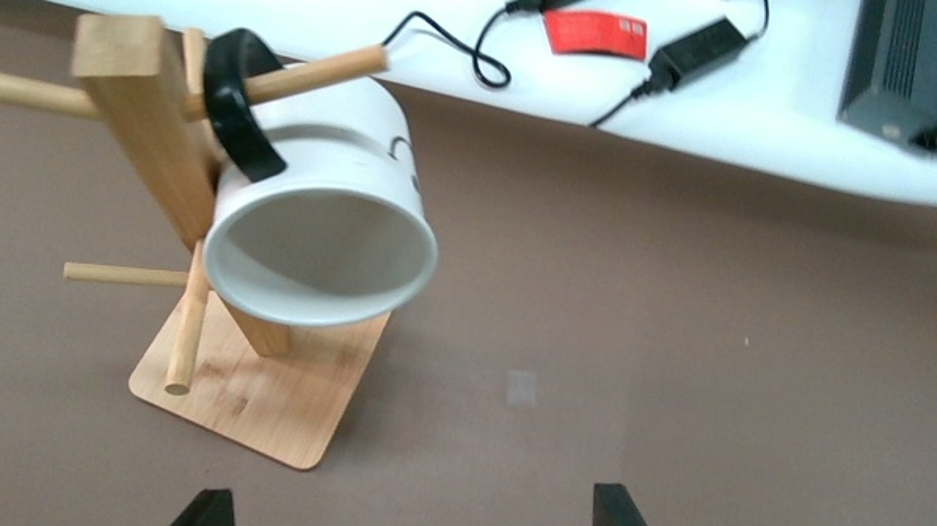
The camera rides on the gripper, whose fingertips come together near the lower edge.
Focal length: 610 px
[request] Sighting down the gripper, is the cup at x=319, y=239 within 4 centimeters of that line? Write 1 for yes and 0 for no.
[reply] 0
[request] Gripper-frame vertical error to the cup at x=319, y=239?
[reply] 6.6 centimeters up.
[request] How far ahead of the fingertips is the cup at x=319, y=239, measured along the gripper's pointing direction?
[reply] 12.7 centimeters.
